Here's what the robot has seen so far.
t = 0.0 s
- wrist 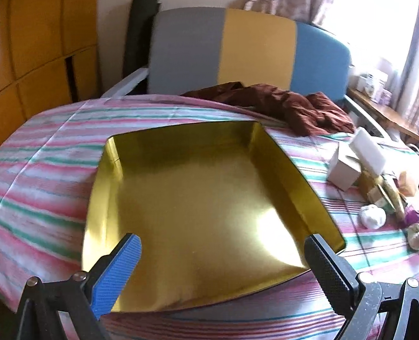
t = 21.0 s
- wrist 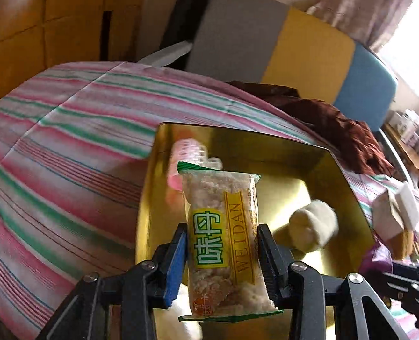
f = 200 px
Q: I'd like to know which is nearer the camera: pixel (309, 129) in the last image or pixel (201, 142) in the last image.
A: pixel (201, 142) in the last image
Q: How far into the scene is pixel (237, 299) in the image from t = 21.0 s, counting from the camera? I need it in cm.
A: 8.6 centimetres
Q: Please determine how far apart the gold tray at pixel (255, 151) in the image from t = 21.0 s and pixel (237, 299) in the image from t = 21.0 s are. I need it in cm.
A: 22.6 centimetres
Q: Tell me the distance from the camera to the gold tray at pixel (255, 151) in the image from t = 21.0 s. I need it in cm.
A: 28.4 centimetres
